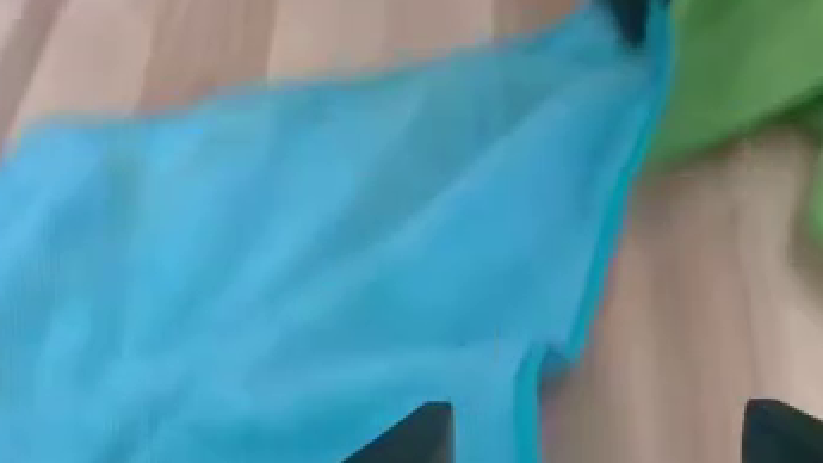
the blue cloth located at (106, 328) lateral offset from the fingertips:
13.6 cm left.
fingers to the blue cloth located at (106, 328) forward along the gripper's pointing direction:
11.7 cm.
